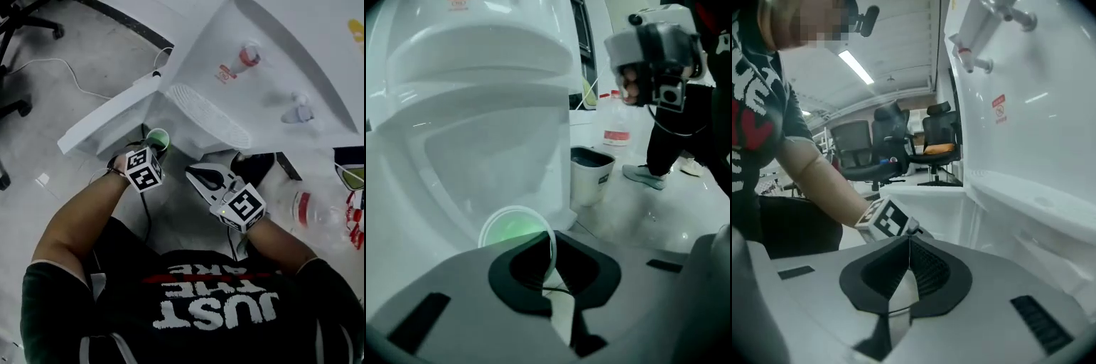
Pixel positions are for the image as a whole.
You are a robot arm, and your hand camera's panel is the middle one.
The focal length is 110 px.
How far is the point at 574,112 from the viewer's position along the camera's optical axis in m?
0.618

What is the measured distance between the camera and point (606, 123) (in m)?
0.625

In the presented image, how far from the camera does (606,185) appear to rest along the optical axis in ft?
1.383

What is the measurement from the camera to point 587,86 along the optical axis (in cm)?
55.1

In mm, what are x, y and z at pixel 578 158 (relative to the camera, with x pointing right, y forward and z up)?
(158, 536, 121)

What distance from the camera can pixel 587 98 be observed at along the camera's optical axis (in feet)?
1.897

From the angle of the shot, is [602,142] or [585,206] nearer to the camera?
[585,206]

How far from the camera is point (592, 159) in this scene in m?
0.493

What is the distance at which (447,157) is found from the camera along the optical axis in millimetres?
138

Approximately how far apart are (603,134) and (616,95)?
0.281m

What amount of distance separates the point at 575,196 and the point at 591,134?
57.6 cm

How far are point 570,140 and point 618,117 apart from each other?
357 millimetres

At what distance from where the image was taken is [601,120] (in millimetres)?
641

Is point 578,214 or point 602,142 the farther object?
point 602,142

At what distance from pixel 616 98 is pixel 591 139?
0.342 m

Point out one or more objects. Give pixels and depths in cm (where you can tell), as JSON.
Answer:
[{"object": "small white bin", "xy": [592, 175], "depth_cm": 36.0}, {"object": "cup", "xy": [508, 226]}]

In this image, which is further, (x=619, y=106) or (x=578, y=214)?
(x=619, y=106)

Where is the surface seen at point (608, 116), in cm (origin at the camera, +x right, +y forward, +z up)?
(40.4, 59.3, 43.5)
